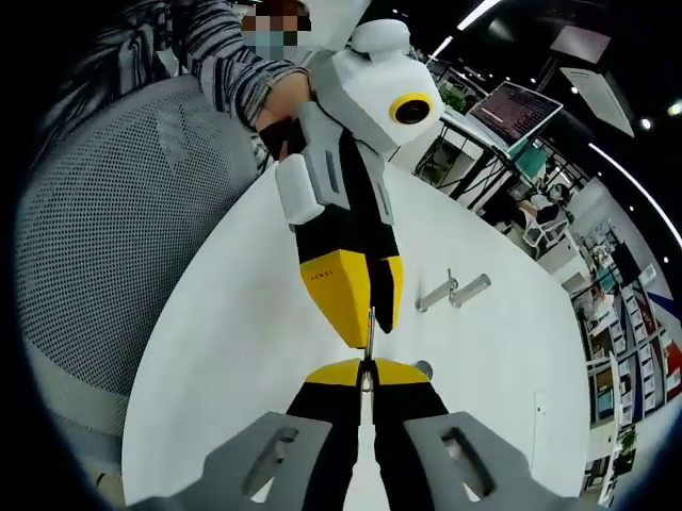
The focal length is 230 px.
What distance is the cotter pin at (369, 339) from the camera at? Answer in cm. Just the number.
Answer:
11.1
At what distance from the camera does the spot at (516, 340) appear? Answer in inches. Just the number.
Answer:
12.7
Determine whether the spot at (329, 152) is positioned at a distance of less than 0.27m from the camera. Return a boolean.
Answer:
True
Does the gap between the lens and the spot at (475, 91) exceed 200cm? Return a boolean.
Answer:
True
